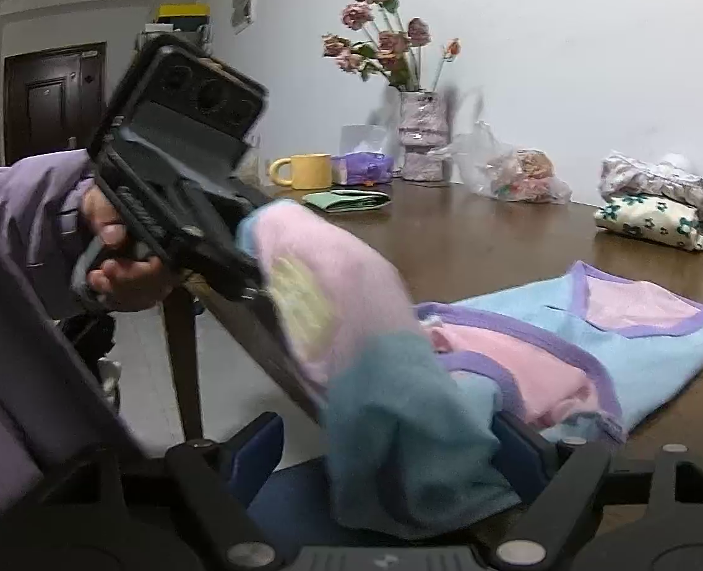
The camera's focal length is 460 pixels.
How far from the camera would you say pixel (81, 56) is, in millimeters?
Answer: About 3631 mm.
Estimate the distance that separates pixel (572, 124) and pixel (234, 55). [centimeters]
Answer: About 250.6 cm.
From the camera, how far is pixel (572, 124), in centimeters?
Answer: About 87.1 cm.
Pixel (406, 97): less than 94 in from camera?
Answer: Yes.
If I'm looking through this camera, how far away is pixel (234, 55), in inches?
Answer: About 106.6 in.
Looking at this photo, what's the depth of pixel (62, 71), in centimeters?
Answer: About 359.9 cm.
